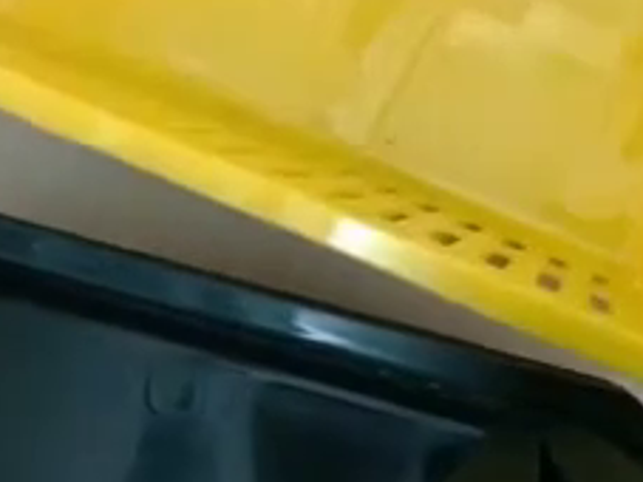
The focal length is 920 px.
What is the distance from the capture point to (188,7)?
0.705 feet

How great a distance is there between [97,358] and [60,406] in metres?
0.013

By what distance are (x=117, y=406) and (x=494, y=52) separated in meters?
0.113

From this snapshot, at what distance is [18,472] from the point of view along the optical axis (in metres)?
0.208

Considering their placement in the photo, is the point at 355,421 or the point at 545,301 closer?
the point at 545,301

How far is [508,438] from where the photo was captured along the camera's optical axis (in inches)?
3.80

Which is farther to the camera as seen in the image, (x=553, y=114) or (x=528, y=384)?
(x=553, y=114)

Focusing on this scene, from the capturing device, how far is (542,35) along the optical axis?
0.201m

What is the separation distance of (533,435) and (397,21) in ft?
0.429

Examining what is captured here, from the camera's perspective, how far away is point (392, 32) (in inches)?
8.17

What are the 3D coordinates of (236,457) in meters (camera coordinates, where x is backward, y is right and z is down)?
(-0.197, -0.017, 0.046)

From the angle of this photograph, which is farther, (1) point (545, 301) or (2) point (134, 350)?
(2) point (134, 350)

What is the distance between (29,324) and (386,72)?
0.096 meters

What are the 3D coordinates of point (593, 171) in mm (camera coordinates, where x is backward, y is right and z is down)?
(-197, 60, -15)

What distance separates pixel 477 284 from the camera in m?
0.103

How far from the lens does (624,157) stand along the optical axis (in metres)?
0.196

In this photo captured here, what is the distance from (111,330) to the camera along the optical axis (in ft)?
0.672

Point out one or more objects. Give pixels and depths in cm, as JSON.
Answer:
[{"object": "yellow basket", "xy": [386, 9], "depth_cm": 20.8}]
